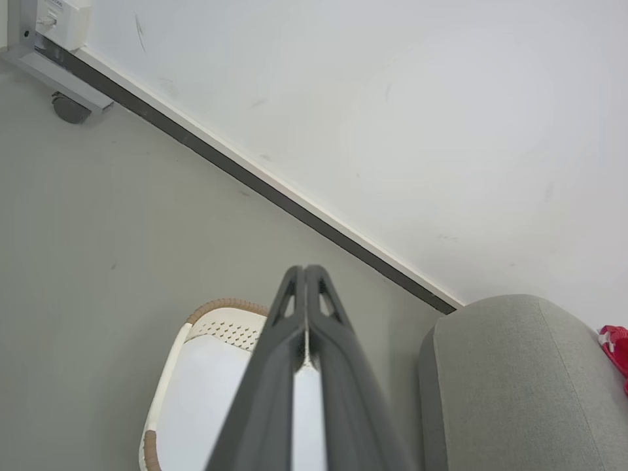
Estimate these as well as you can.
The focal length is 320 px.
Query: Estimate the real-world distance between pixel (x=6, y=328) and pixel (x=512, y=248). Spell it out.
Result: One thousand seven millimetres
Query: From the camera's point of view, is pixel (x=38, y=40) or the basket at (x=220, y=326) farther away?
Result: Pixel (x=38, y=40)
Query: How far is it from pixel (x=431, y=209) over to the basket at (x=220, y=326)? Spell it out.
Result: Five hundred seventy-three millimetres
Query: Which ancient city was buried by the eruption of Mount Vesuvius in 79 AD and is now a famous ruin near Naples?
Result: Pompeii was buried by that eruption.
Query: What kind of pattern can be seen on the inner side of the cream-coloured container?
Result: It has rows of small holes or dots.
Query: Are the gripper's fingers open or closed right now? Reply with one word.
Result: Closed
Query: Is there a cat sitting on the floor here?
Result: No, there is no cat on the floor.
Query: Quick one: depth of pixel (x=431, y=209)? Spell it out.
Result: Seven hundred eighty-six millimetres
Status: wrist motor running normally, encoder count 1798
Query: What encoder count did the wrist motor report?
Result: The wrist motor reported an encoder count of 1798.
